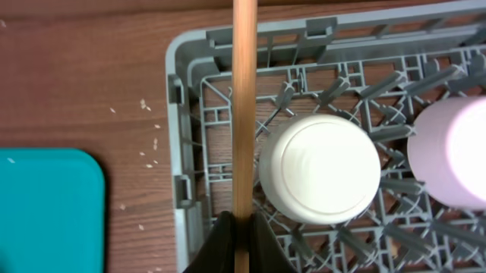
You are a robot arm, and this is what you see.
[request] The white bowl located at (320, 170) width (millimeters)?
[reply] Maybe 109mm.
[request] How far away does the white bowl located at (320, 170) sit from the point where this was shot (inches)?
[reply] Roughly 8.5in.
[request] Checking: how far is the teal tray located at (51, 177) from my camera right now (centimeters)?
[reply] The camera is 32.8cm from the teal tray located at (51, 177).
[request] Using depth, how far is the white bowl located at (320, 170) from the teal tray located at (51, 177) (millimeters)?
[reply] About 345mm.
